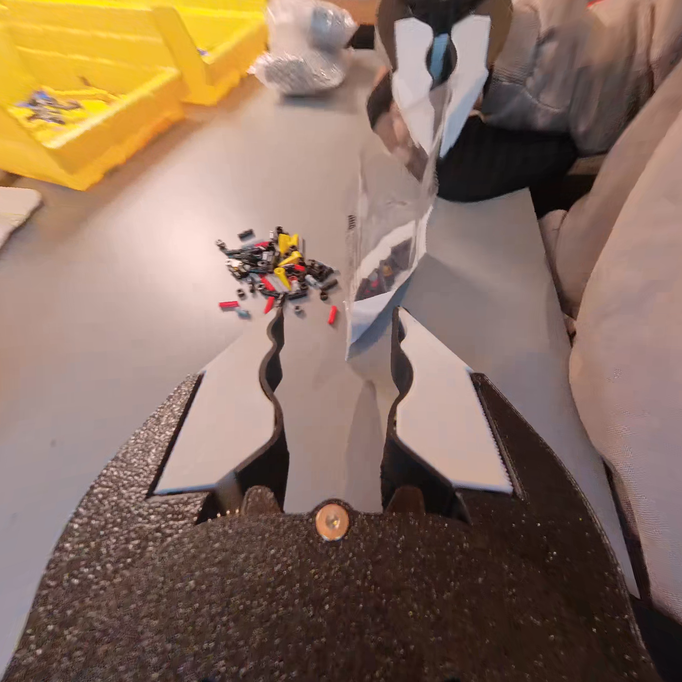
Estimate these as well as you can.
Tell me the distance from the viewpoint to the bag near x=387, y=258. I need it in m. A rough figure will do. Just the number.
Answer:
0.15
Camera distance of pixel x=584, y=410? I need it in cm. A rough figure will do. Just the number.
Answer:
17
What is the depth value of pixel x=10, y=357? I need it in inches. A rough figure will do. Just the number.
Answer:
9
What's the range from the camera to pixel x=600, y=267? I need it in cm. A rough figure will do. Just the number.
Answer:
18
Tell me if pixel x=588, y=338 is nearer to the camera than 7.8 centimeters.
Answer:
No.
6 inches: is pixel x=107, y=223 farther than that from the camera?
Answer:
Yes.
